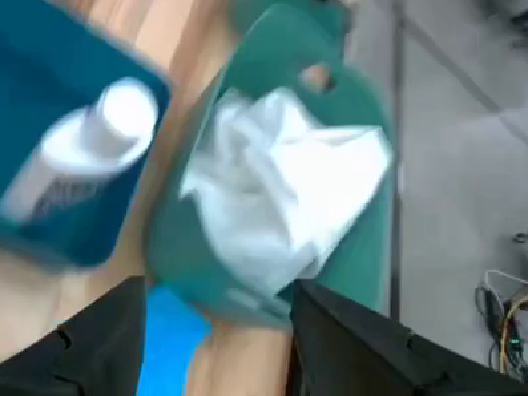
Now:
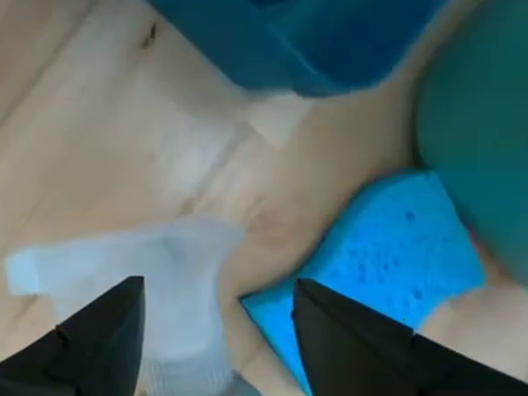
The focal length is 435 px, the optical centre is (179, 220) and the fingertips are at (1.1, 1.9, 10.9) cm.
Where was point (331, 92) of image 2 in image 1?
[92, 266]
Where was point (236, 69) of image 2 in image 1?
[45, 267]
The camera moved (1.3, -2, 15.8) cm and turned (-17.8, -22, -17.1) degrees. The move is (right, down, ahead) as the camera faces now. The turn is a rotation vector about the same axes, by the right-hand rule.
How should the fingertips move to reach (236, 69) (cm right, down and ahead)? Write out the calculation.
In image 1: (45, 267)
Lens distortion: small
With the camera's turn undone = (45, 267) rotated by (17.8, 22, 17.1) degrees = (227, 115)
Disparity in y = 115 - 69 = 46 px
Pixels from centre = 115 - 220 = -105 px
Depth = (focal length × move down - pixels from centre × move ahead) / disparity = (435 × (-2) - (-105) × 15.8) / 46 = (-870 - (-1659)) / 46 = 789 / 46 = 17.2 cm
Right of the camera = (x - centre x) × depth / focal length = (236 - 179) × 17.2 / 435 = 2.3 cm
Down from the camera = (y - centre y) × depth / focal length = (69 - 220) × 17.2 / 435 = -6.0 cm
Offset = (right, down, depth) - fingertips = (2.3, -6.0, 17.2) - (1.1, 1.9, 10.9) = (1.2, -7.9, 6.3) cm
Between the fingers? no
